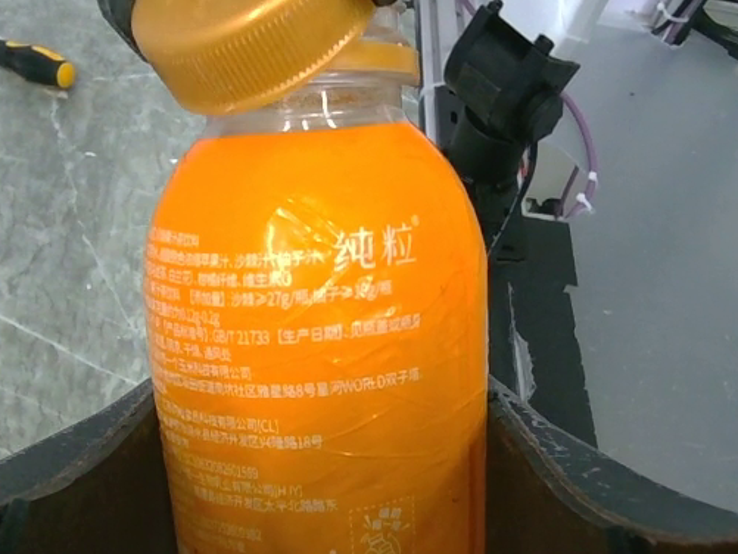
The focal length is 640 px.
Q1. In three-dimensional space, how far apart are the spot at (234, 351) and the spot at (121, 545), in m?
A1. 0.034 m

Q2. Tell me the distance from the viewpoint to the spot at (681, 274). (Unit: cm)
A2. 55.3 cm

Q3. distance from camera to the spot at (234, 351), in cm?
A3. 9.4 cm

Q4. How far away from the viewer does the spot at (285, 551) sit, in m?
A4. 0.099 m

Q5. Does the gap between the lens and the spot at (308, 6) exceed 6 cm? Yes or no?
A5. yes

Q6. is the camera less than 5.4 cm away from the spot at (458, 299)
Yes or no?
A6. no

